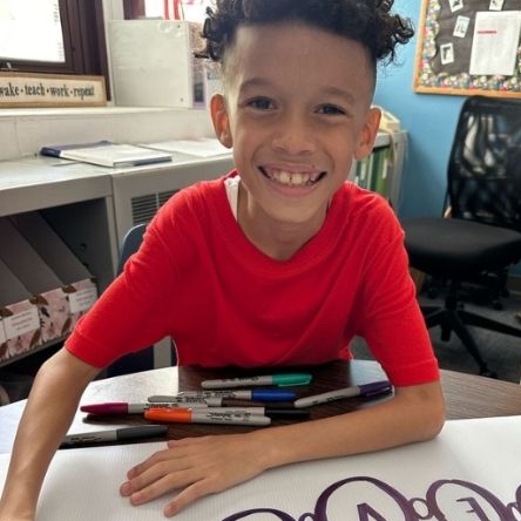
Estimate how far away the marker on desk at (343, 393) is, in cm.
70.1
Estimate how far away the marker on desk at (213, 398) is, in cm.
68.2
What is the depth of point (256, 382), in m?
0.714
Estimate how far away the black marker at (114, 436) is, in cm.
59.5
